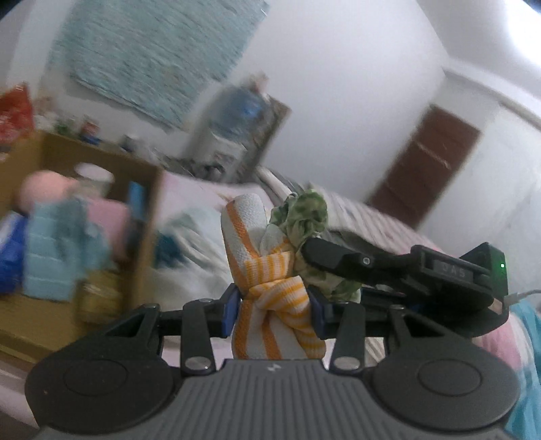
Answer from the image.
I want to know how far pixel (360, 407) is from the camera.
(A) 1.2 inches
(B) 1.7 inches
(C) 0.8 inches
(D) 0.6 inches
B

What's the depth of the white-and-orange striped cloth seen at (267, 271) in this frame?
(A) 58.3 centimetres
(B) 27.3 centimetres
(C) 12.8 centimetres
C

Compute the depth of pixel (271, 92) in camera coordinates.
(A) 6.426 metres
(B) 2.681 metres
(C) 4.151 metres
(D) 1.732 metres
D

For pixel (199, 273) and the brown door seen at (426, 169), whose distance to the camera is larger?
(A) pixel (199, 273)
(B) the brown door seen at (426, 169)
B

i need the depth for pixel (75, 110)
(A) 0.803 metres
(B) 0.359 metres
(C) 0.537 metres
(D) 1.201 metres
D

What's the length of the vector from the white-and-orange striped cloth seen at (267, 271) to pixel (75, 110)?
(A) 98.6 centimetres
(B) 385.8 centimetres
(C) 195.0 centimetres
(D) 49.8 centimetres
C

